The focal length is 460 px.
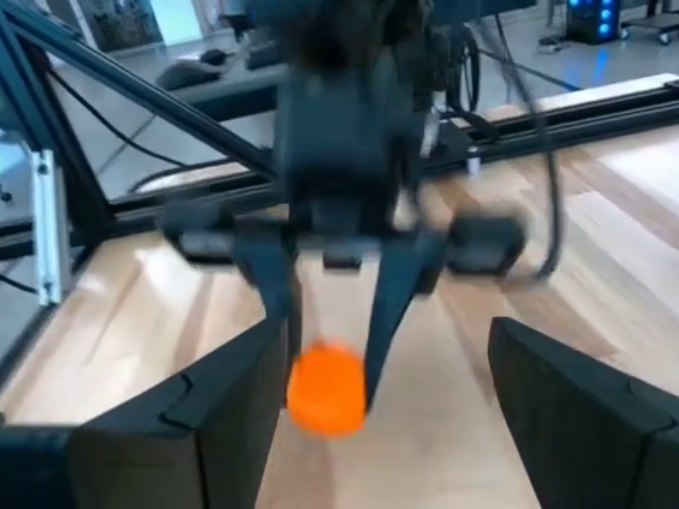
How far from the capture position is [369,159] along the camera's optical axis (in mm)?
195

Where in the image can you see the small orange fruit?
(324, 389)

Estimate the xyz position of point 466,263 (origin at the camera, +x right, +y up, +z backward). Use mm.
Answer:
(67, -5, -244)

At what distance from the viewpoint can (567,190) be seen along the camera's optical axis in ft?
1.375

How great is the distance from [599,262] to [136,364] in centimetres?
33.5

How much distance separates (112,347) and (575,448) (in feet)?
1.124

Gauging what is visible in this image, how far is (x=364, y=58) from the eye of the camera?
183mm

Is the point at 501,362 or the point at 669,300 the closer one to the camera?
the point at 501,362

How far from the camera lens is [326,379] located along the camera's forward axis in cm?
19.4

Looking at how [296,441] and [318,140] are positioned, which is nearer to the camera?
[318,140]

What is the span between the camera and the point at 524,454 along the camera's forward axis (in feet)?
0.293

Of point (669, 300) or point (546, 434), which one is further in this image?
point (669, 300)

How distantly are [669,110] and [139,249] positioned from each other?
583 mm

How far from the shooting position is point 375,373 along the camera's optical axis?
201 mm

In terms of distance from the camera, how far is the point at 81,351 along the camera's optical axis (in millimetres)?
347

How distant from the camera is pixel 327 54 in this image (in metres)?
0.179

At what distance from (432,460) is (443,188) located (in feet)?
0.983

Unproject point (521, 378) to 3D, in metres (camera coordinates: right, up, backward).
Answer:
(0.036, -0.024, -0.089)
